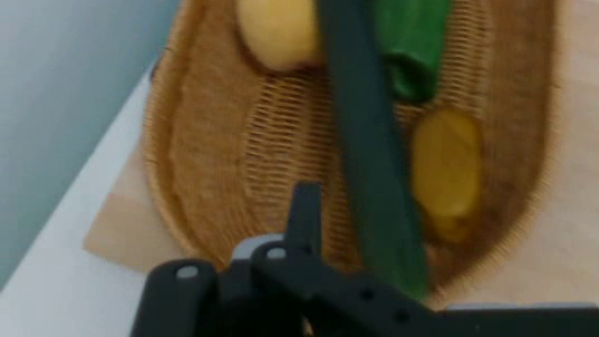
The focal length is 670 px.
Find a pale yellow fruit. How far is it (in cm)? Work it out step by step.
Pixel: (279, 16)
Edges: (238, 24), (315, 14)
Apparent size = sqrt((315 - 238)^2 + (24 - 14)^2) = 78 px
Real size ≈ 5.6 cm
Distance = focal length * real size / apparent size = 670 * 5.6 / 78 = 48.1 cm
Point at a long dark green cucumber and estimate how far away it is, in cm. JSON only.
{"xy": [364, 113], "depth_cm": 39.7}
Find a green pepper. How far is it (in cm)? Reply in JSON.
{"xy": [415, 32], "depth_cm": 46.0}
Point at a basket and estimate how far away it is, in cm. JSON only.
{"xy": [548, 77], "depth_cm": 43.8}
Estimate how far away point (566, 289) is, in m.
0.440
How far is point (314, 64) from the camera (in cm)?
49.3
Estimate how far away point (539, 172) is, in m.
0.405
